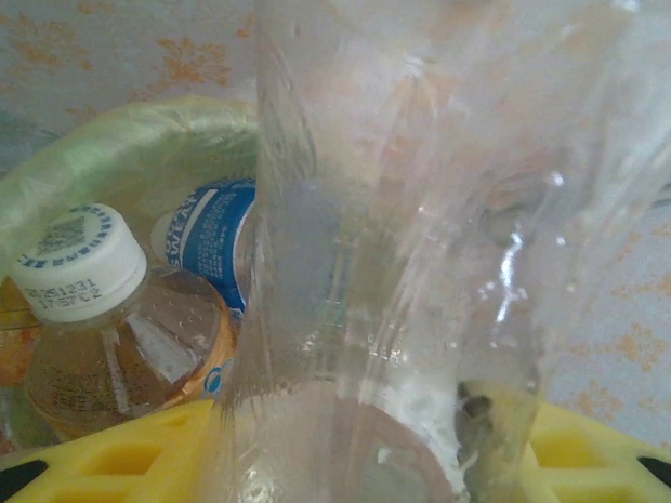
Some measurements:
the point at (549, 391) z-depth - 0.59 m
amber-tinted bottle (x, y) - (120, 359)
